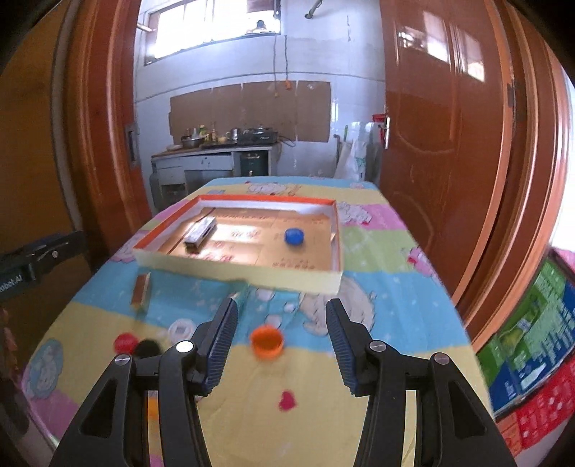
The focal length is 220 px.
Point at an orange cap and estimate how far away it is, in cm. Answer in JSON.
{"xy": [267, 341], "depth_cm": 19.1}
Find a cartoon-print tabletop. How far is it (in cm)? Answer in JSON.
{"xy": [377, 252], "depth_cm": 32.9}
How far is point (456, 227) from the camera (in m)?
0.499
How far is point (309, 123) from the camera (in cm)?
199.1
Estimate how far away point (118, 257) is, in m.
0.308
